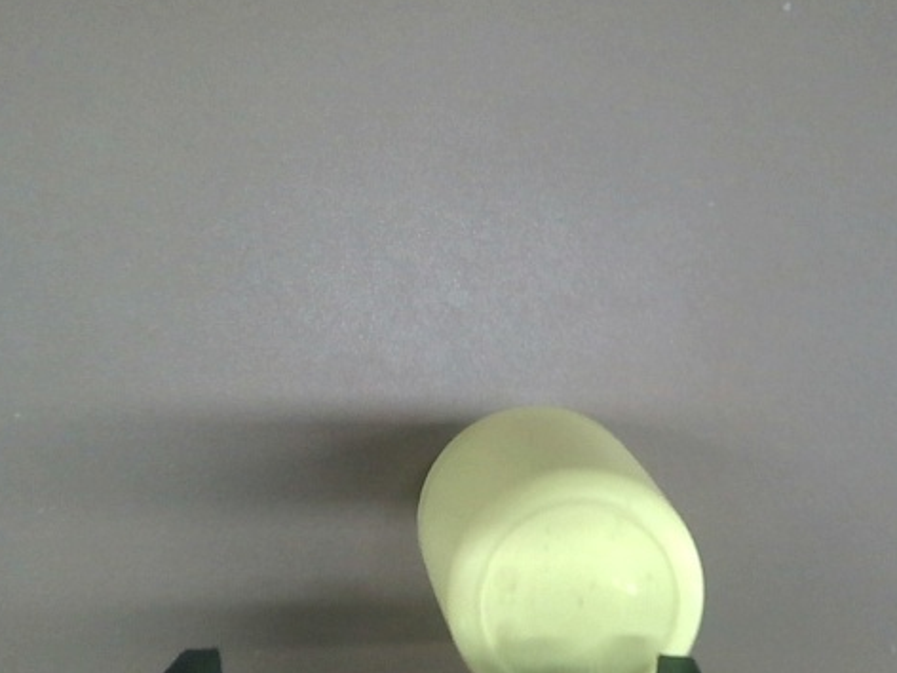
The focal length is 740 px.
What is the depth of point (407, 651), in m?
0.24
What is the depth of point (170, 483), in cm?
23.1
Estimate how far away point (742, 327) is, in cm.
24.1
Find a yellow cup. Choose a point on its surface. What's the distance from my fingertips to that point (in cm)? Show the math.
Where the fingertips would meet: at (446, 672), depth ~ 16.4 cm
Yellow cup: at (563, 567), depth ~ 15.7 cm
Ahead = object depth - fingertip depth = 15.7 - 16.4 = -0.7 cm
Right of the fingertips ~ 2.5 cm
Down from the fingertips ~ -2.5 cm
Distance = sqrt(ahead**2 + right**2 + down**2) = sqrt((-0.7)**2 + 2.5**2 + (-2.5)**2) = 3.6 cm
